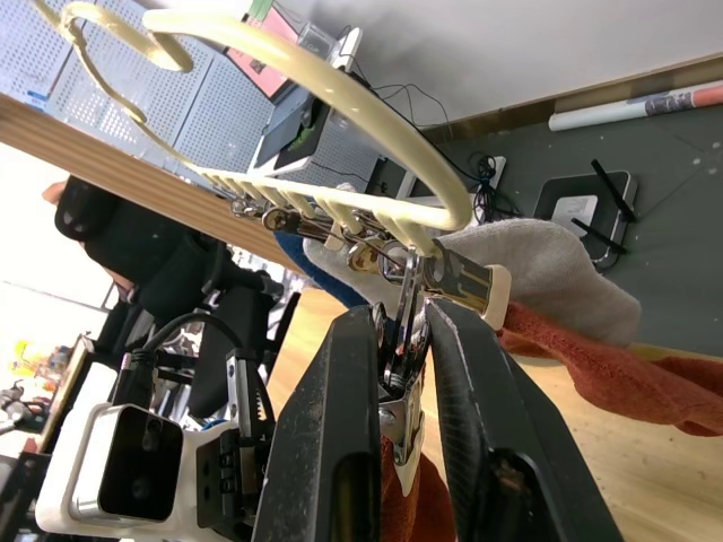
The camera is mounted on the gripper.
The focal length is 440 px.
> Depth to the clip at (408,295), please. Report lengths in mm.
I'd estimate 105 mm.
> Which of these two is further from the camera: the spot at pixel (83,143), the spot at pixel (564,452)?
The more distant is the spot at pixel (83,143).
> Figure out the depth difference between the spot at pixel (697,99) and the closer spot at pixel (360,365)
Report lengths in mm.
Approximately 931 mm.
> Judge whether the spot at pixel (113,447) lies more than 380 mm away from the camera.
no
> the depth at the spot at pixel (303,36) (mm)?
Somewhere near 1182 mm.
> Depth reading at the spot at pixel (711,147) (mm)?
Looks like 964 mm.
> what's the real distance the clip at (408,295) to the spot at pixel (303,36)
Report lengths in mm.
They're about 1265 mm apart.
